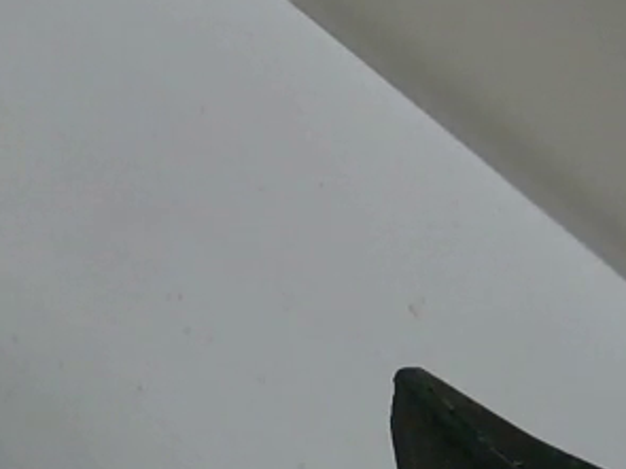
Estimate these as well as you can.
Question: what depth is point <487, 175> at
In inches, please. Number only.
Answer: 25.0

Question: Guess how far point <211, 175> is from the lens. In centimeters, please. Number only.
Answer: 47.8

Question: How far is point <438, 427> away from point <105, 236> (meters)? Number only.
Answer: 0.315

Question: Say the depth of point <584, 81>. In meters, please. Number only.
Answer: 0.618

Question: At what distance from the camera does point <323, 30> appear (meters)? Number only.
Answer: 0.655

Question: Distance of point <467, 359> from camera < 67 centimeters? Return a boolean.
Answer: true

